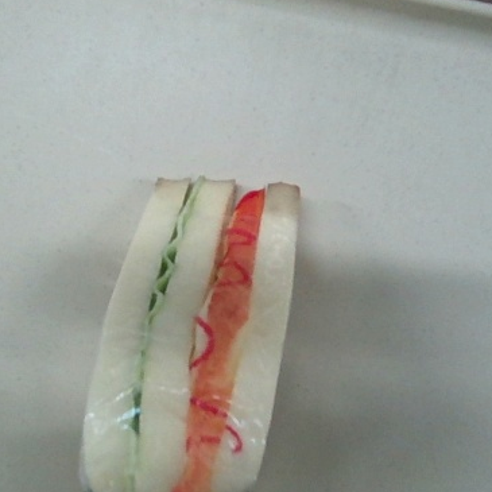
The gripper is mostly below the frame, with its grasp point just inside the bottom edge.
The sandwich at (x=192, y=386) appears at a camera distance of 12.3 cm.
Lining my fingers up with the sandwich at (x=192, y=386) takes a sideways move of 0.7 cm to the right.
